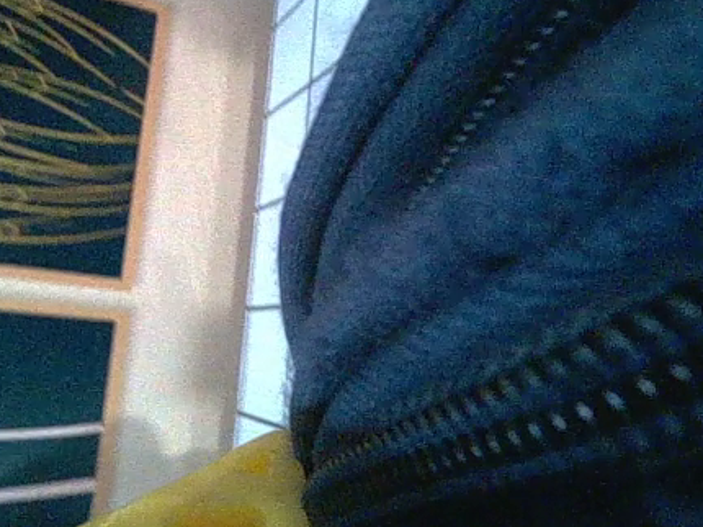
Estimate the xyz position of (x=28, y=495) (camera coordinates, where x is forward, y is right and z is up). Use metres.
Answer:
(0.605, -0.308, -0.221)

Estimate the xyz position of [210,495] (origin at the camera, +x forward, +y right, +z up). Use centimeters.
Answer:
(7.3, -1.6, -2.6)

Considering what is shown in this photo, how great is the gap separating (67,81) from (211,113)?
0.158 m

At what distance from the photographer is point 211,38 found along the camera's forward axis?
28.97 inches

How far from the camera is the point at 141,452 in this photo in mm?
661

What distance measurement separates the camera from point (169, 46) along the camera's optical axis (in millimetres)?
712

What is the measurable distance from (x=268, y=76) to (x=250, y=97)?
0.219 ft

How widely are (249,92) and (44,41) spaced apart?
22.6 centimetres

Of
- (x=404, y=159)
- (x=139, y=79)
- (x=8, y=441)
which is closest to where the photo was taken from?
(x=404, y=159)

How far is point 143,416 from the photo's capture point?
665mm

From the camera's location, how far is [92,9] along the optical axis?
26.49 inches

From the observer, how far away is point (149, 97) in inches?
27.39

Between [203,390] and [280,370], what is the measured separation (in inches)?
7.09

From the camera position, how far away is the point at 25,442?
608mm

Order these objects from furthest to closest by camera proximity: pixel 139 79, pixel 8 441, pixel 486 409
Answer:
pixel 139 79, pixel 8 441, pixel 486 409

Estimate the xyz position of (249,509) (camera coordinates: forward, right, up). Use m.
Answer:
(0.071, -0.011, -0.027)

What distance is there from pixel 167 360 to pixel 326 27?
1.236 ft

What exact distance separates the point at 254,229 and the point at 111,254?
155 mm

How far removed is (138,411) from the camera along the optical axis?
663 millimetres

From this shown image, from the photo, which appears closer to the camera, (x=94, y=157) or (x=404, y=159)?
(x=404, y=159)

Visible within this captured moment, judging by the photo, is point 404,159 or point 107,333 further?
point 107,333

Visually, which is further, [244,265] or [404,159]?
[244,265]

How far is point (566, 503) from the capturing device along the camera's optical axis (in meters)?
0.071
